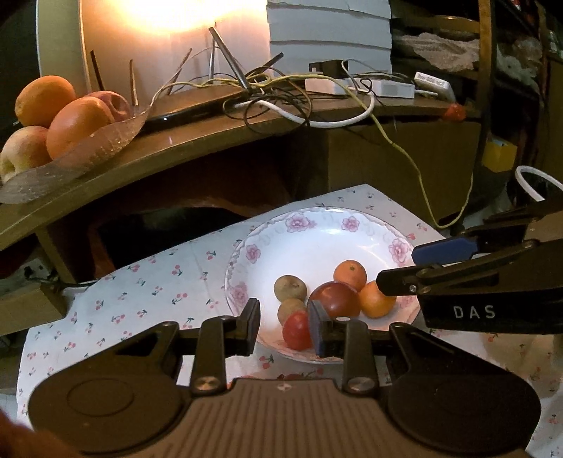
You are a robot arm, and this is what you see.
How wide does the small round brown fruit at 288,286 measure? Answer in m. 0.028 meters
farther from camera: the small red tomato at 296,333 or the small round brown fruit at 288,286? the small round brown fruit
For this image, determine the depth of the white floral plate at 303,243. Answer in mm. 291 millimeters
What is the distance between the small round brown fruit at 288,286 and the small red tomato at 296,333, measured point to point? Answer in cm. 5.2 centimeters
